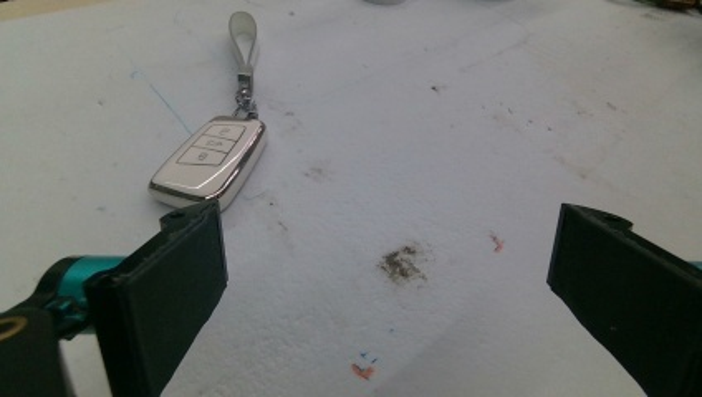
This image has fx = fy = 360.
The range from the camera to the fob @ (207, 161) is 7.4 inches.
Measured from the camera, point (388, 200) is 8.1 inches away.
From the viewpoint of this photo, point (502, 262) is 7.4 inches away.
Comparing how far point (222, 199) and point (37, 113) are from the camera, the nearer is point (222, 199).
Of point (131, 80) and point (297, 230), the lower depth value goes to point (297, 230).
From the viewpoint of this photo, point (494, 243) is 7.6 inches away.
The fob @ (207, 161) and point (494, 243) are 6.2 inches apart.
